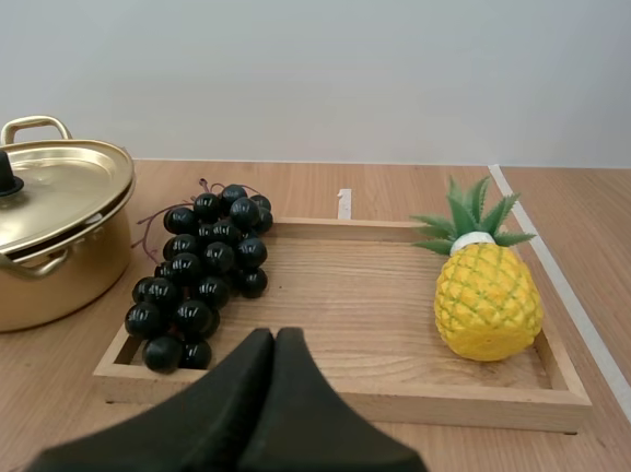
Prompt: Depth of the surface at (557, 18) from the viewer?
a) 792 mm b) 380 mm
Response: b)

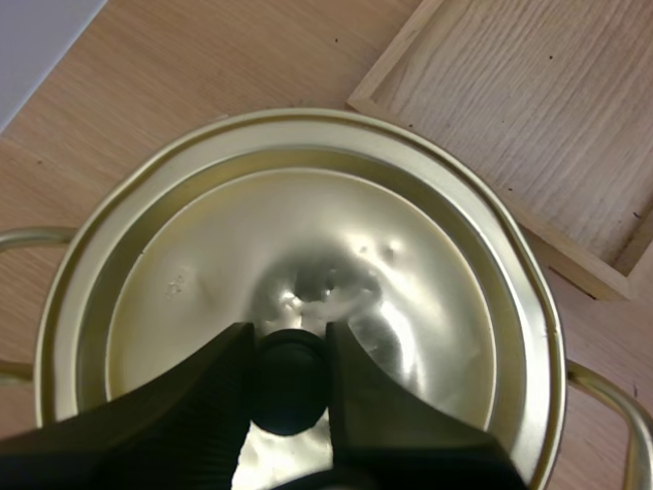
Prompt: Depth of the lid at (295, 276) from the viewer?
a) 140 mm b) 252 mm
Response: a)

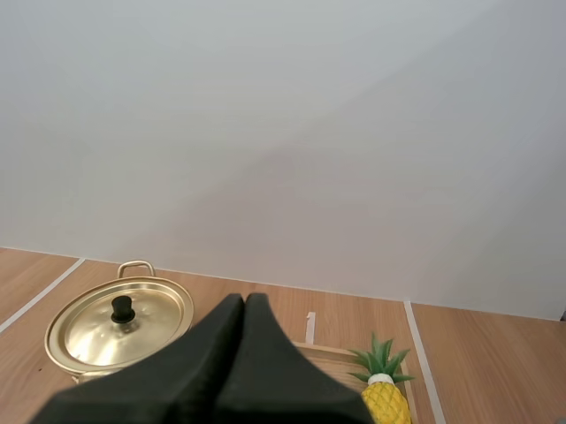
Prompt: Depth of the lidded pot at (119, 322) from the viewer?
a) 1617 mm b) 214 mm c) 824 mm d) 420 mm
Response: d)

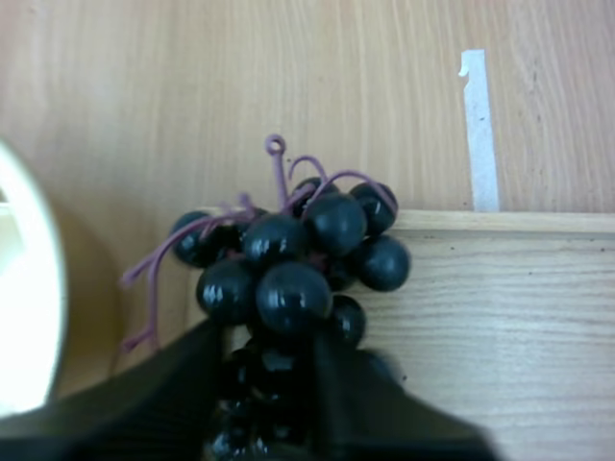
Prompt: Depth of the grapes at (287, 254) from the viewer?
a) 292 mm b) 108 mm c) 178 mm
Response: b)

